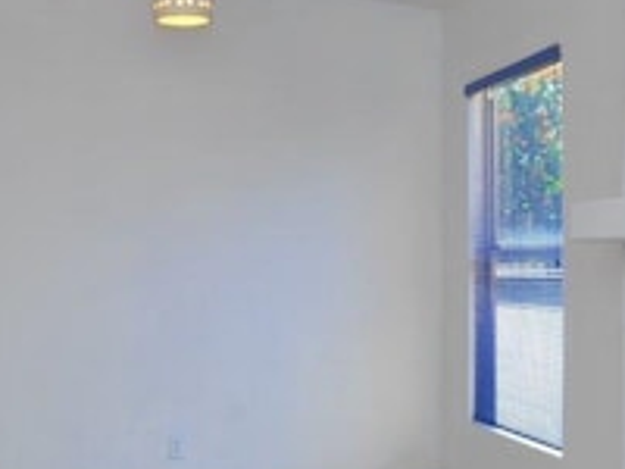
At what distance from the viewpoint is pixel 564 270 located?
508 cm

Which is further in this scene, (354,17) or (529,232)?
(354,17)

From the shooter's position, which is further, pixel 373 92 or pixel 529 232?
pixel 373 92

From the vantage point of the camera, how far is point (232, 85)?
254 inches

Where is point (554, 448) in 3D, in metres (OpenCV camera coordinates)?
(0.94, 0.85, 5.20)

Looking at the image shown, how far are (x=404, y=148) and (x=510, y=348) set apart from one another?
1328 millimetres

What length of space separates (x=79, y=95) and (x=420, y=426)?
2395 millimetres

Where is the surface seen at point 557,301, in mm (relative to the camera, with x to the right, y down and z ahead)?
(944, 266, 5185)

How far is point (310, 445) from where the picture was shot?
644cm

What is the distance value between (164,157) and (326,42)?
1.01 meters

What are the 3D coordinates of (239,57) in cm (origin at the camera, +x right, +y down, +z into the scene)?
(-38, -89, 648)

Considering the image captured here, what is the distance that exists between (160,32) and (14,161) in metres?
0.98

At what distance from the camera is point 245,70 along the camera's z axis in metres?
6.48

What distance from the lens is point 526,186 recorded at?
5596mm

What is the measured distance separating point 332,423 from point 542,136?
1899mm

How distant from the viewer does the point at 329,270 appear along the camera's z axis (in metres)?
6.50

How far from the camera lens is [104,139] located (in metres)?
6.33

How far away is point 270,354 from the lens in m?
6.42

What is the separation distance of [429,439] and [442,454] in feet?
0.33

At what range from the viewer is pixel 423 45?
6.63 meters
